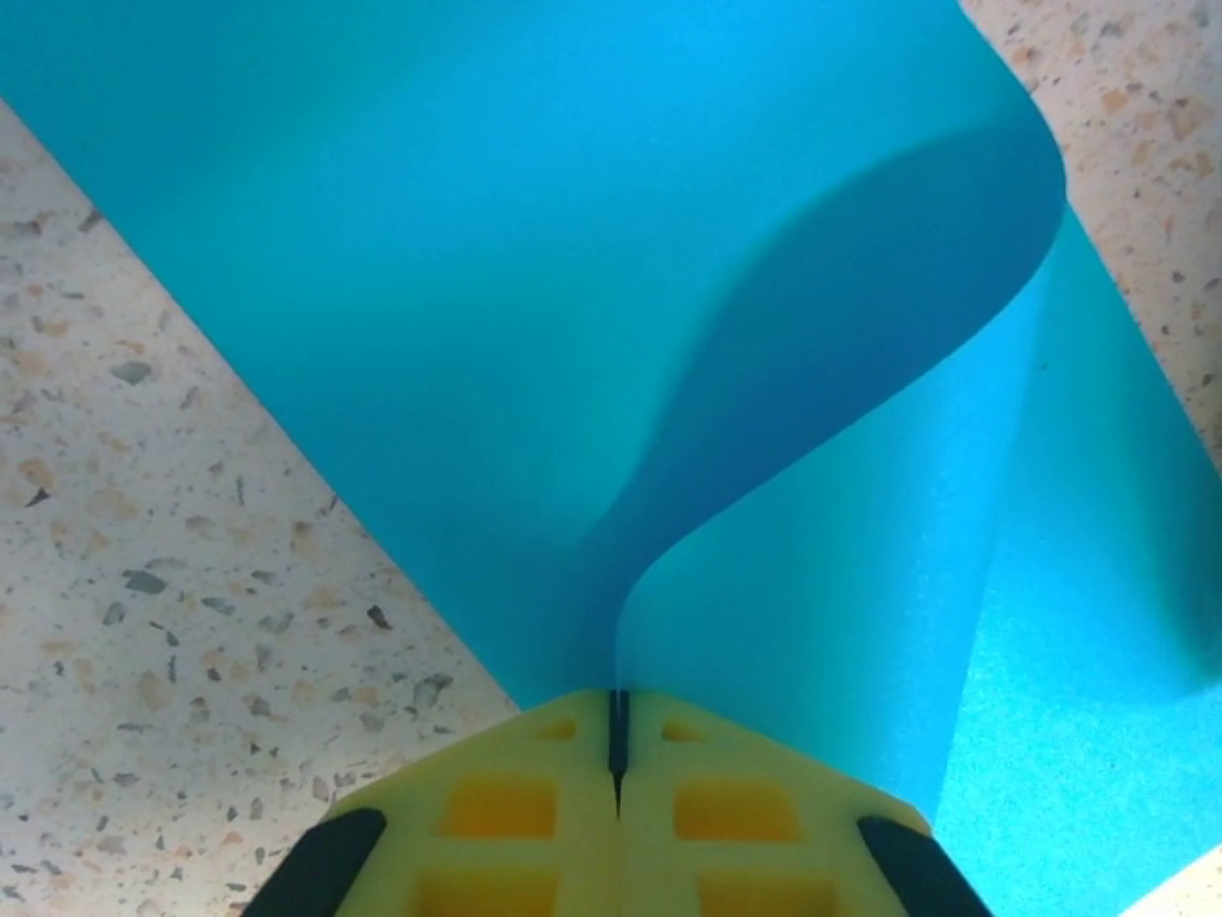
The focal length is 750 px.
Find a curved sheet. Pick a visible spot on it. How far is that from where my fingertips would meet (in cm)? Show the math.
Where the fingertips would meet: pixel (620, 730), depth ≈ 9.3 cm
Curved sheet: pixel (642, 304), depth ≈ 9.2 cm
Forward = object depth - fingertip depth = 9.2 - 9.3 = -0.1 cm
Right of the fingertips ≈ 0.3 cm
Down from the fingertips ≈ -5.3 cm
Total distance = √(forward² + right² + down²) = √((-0.1)² + 0.3² + (-5.3)²) = 5.3 cm
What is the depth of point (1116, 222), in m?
0.094
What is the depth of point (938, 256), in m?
0.094
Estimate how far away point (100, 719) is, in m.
0.096
